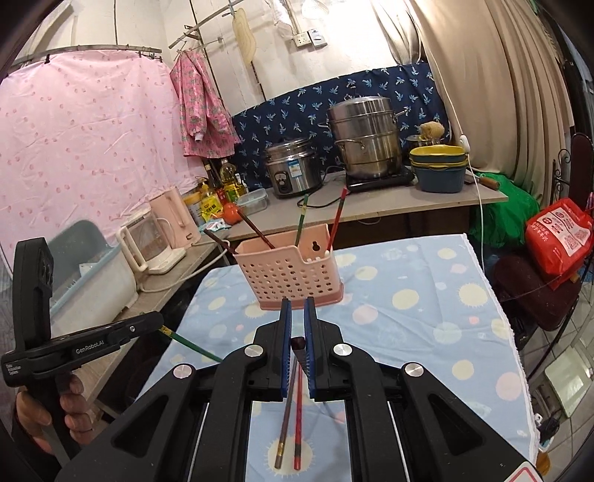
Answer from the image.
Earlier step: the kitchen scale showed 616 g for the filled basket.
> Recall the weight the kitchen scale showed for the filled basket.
616 g
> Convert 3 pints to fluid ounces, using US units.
Three US pints equal 48 US fluid ounces.
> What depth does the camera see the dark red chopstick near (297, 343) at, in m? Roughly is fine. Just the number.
0.11
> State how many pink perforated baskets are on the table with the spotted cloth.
There is one pink perforated basket on the table.
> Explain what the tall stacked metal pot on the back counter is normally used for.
It is normally used for steaming food.
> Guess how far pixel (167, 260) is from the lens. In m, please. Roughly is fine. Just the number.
0.71
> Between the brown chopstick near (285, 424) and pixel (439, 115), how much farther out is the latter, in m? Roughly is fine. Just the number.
0.56
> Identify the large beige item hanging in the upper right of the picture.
It is a beige curtain.
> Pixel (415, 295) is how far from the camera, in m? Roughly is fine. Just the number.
0.39
